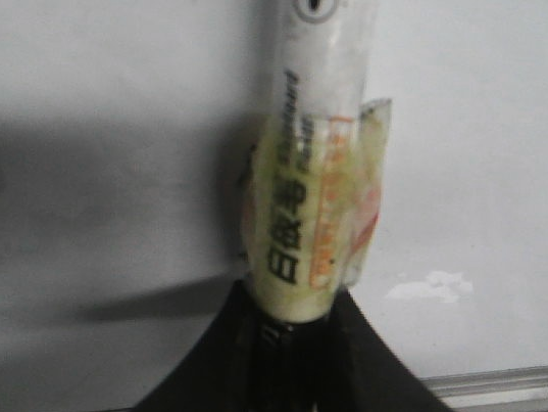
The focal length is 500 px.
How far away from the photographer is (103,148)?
0.343ft

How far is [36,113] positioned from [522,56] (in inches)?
3.90

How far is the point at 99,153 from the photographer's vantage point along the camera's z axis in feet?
0.345

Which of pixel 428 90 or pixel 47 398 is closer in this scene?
pixel 428 90

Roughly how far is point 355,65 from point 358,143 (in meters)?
0.015

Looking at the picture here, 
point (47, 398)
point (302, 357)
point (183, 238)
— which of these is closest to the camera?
point (302, 357)

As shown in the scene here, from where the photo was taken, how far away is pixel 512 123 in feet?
0.367

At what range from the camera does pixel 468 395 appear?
0.169 metres

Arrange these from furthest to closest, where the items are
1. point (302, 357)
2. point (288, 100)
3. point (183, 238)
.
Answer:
point (183, 238), point (302, 357), point (288, 100)

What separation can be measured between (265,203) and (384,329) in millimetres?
80

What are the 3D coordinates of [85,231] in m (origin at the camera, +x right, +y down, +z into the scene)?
(-0.042, 0.006, 0.116)

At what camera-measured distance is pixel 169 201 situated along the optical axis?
114 mm

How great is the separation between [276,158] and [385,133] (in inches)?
1.22

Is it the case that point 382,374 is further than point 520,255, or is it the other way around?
point 520,255

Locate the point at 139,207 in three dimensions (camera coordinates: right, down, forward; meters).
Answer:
(-0.030, 0.000, 0.114)

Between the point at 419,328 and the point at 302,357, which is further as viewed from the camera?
the point at 419,328

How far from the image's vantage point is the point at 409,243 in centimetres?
13.0

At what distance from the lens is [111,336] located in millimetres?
136

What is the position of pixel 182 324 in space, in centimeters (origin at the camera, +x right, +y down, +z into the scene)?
(-2.4, 3.1, 13.6)

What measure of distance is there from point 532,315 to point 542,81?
3.05 inches

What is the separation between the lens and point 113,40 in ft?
0.303

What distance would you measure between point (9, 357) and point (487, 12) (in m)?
0.140

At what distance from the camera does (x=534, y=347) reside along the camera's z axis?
161 mm
